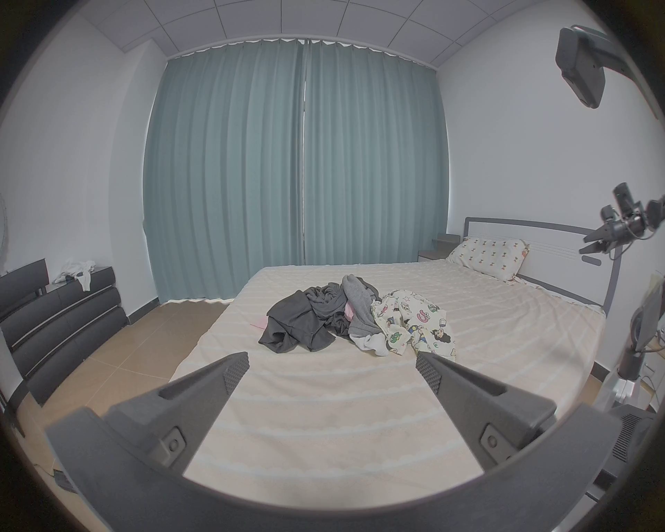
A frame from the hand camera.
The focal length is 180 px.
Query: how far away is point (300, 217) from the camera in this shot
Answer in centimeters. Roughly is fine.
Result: ~156 centimeters
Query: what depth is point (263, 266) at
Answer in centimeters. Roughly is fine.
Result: ~160 centimeters
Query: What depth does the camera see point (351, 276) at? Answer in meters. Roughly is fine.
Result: ~0.68 meters
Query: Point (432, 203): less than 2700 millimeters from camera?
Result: Yes
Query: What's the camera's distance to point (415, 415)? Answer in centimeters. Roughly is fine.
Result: ~26 centimeters
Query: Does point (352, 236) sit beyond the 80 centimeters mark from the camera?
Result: Yes
